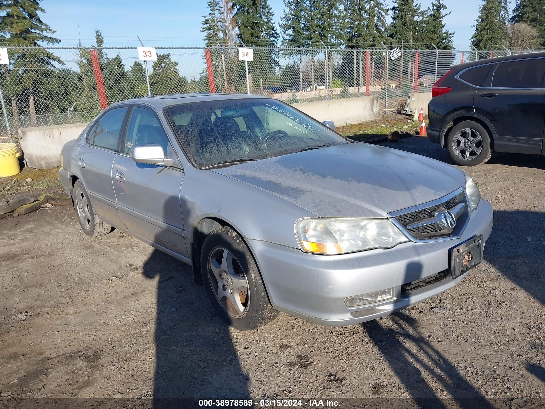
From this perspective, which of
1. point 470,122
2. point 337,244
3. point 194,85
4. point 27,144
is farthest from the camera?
point 194,85

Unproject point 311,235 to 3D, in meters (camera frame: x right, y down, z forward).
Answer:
(0.23, 0.18, 2.59)

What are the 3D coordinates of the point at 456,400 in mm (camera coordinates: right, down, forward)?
(980, 1040, 2354)

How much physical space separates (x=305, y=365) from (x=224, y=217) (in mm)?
1087

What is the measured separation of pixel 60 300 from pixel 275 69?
10.7m

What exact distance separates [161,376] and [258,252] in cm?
97

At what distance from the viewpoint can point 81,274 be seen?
4391mm

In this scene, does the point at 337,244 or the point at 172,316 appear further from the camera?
the point at 172,316

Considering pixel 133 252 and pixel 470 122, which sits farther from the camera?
pixel 470 122

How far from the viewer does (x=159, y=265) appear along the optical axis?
443 cm

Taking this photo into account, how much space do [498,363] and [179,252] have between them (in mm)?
2397

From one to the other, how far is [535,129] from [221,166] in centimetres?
535

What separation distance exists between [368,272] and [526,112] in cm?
550

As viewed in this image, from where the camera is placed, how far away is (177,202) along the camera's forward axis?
3.43 metres

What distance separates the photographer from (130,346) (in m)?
3.09

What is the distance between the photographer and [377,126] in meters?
13.6

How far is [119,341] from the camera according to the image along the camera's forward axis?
3.15 meters

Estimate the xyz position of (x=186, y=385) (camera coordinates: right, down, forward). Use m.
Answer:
(-0.51, 1.08, 2.63)

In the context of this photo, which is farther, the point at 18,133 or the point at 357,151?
the point at 18,133

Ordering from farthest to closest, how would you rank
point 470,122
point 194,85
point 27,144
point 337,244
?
point 194,85, point 27,144, point 470,122, point 337,244

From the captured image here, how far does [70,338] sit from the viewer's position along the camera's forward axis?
128 inches

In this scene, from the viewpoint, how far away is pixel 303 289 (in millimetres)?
2576

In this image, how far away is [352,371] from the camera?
8.77 feet
